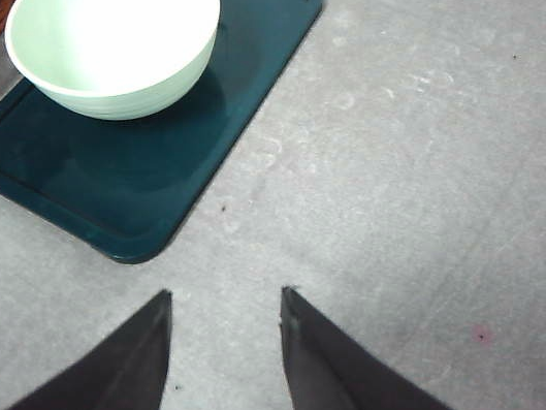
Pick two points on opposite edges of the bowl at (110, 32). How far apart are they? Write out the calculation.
Actual size ≈ 12.7 cm
Edges: (4, 32), (215, 32)
Apparent size = 215 - 4 = 211 px
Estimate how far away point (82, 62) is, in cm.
33.3
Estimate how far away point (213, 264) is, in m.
0.276
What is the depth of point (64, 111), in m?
0.333
